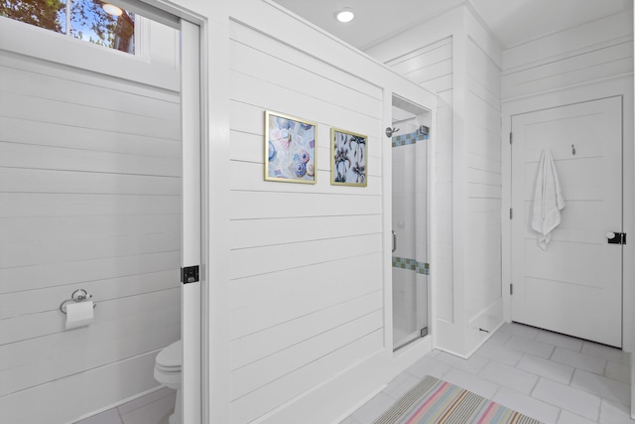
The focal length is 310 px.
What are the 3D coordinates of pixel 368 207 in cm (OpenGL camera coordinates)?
(34, 3, -208)

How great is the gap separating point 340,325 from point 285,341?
0.43 m

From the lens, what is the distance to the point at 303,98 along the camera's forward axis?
1.67 m

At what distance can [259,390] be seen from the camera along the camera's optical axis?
1.48 m

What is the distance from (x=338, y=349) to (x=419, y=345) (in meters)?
1.01

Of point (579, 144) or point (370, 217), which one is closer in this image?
point (370, 217)

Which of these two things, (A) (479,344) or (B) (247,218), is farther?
(A) (479,344)

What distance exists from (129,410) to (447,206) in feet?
9.09

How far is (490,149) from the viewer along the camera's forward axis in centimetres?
303

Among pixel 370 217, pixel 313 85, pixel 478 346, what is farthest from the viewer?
pixel 478 346

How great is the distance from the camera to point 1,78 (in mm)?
1684

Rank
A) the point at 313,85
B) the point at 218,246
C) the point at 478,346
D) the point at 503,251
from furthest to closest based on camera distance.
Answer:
the point at 503,251, the point at 478,346, the point at 313,85, the point at 218,246

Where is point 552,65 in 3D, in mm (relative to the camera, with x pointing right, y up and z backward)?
(2225, 1393, -2934)

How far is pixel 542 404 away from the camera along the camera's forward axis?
76.6 inches

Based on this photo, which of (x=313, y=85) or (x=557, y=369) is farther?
(x=557, y=369)

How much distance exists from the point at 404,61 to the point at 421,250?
1789 millimetres

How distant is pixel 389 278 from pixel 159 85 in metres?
2.15

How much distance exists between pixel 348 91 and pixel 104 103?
5.20 feet

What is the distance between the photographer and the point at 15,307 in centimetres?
172

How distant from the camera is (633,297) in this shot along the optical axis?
258 cm

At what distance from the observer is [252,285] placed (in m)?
1.46

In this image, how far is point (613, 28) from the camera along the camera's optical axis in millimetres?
2631

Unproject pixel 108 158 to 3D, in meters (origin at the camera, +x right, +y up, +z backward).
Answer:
(-1.37, 0.35, -2.03)
